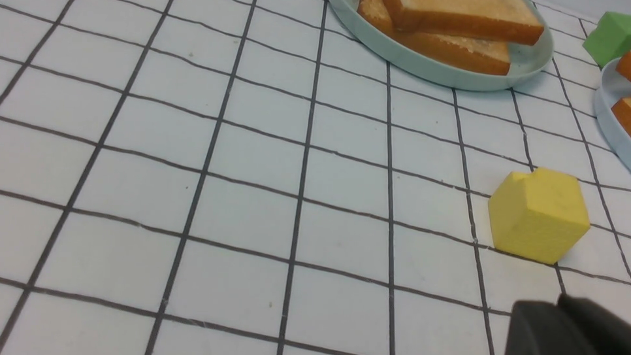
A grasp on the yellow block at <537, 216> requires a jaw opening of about 0.05 meters.
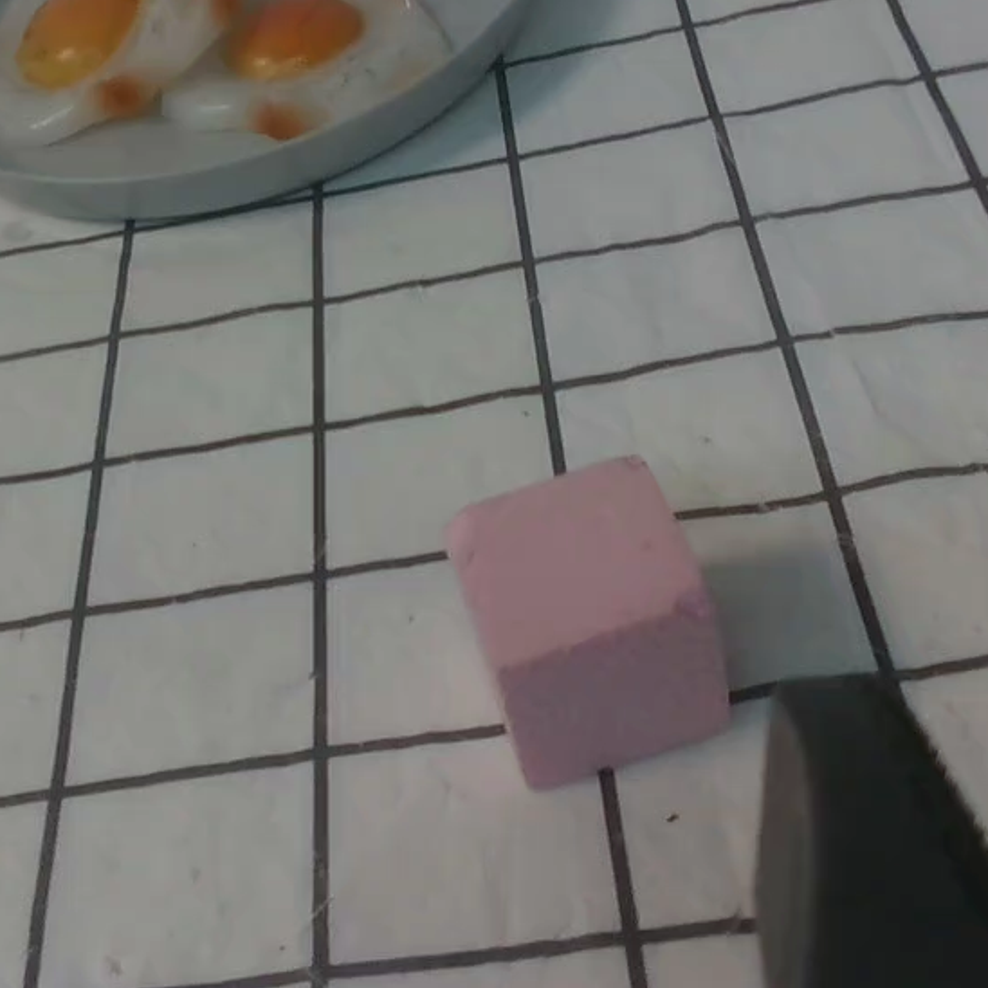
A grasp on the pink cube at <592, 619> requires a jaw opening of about 0.03 meters.
